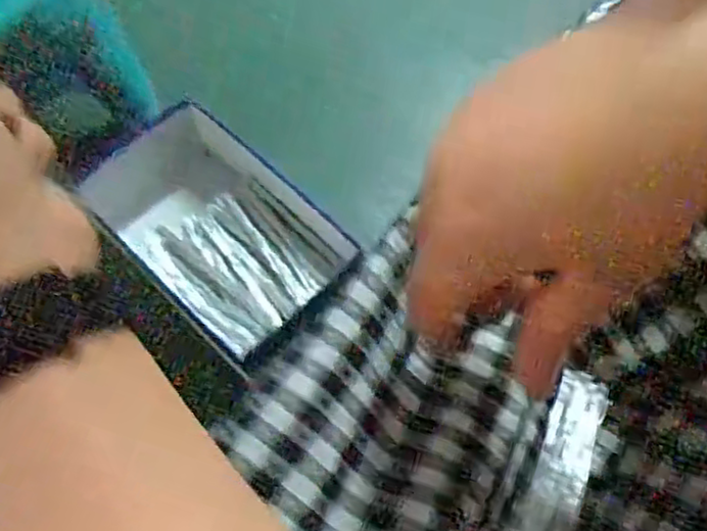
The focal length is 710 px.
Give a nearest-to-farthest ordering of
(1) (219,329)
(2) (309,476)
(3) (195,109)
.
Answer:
1. (2) (309,476)
2. (1) (219,329)
3. (3) (195,109)

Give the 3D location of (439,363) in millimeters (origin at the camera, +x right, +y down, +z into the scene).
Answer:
(37, 41, 302)

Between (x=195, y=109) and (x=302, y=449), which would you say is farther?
(x=195, y=109)

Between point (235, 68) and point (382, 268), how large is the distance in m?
0.560

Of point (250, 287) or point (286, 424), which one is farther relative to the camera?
point (250, 287)

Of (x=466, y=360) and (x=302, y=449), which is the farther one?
(x=466, y=360)

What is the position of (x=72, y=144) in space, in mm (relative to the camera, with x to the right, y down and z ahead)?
(-308, -133, 779)

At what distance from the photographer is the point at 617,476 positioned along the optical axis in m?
0.311

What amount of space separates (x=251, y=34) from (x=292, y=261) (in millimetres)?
247

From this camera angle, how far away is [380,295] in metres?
0.285

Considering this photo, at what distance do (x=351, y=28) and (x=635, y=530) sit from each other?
0.614 metres

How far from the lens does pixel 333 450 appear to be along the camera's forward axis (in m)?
0.264

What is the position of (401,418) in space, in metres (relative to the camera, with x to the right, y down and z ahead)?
(0.019, 0.062, 0.289)

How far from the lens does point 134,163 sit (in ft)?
2.652

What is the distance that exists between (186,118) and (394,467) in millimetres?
615

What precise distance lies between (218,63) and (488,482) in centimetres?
61.2

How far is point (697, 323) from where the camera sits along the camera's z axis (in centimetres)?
32.2

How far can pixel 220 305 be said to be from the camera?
74.5cm

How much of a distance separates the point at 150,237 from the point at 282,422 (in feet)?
1.868

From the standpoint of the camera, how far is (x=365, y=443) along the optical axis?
0.913 ft

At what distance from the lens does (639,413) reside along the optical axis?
0.322 meters

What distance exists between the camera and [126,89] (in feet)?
2.537

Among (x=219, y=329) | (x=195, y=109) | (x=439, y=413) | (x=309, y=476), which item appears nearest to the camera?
(x=309, y=476)
